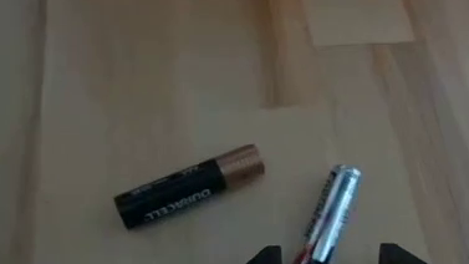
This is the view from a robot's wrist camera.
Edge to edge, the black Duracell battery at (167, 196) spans 1 cm.
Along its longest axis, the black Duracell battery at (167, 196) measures 4 cm.
